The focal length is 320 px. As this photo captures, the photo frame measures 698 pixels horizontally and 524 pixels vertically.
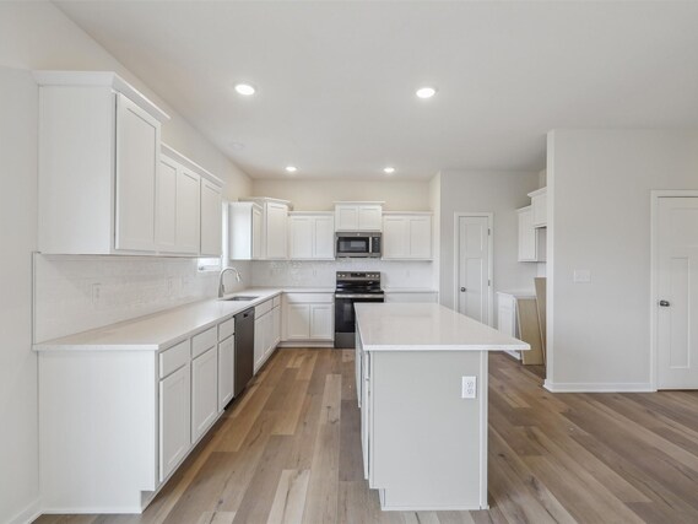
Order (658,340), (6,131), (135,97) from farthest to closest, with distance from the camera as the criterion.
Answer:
(658,340) > (135,97) > (6,131)

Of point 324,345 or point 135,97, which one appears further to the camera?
point 324,345

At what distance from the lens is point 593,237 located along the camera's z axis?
131 inches

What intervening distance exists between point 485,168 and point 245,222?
361 cm

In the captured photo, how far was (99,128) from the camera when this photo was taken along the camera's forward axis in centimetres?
170

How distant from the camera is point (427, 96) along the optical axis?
8.79 ft

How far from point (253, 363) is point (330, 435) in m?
1.35

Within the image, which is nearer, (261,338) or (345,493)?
(345,493)

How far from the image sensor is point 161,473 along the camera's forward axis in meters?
1.77

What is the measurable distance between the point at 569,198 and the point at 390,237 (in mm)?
2576

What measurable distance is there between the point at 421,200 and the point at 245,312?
374 cm

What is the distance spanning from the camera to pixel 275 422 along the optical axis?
269 cm

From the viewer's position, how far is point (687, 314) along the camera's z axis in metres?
3.31

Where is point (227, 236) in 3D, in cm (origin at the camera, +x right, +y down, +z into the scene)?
(-166, -35, 442)

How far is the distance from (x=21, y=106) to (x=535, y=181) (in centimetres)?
565

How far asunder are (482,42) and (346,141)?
1927 millimetres

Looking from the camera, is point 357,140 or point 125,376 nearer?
point 125,376

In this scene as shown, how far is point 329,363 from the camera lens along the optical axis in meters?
4.24

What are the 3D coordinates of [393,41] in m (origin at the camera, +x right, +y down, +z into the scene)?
(0.28, -1.39, 2.02)

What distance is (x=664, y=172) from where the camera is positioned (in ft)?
11.0

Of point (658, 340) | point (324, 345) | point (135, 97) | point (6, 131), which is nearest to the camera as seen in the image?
point (6, 131)

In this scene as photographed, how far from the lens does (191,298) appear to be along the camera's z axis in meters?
3.41

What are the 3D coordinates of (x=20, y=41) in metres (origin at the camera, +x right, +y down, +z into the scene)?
(-1.63, -1.09, 1.61)
